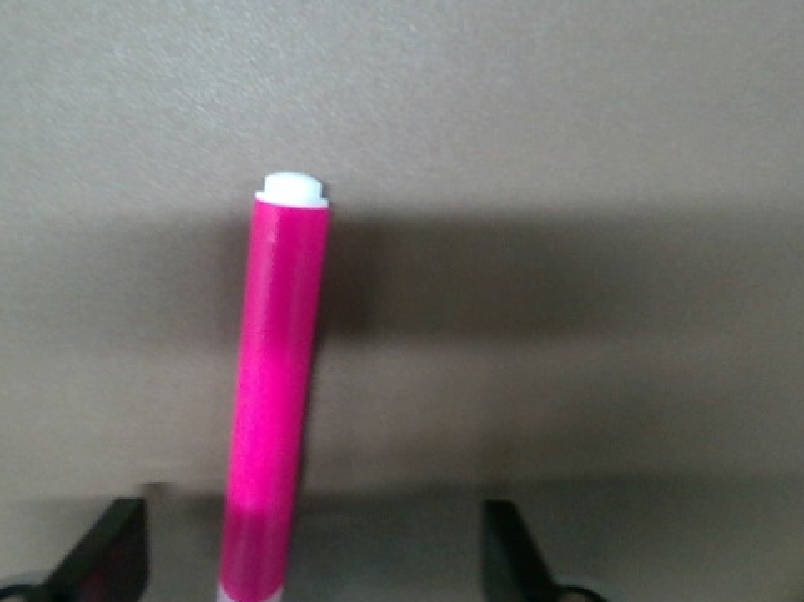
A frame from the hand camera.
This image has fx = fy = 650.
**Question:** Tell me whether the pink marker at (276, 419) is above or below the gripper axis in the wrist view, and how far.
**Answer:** Estimate: 3.4 cm up.

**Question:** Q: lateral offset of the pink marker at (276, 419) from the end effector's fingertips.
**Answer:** 0.7 cm left, approximately.

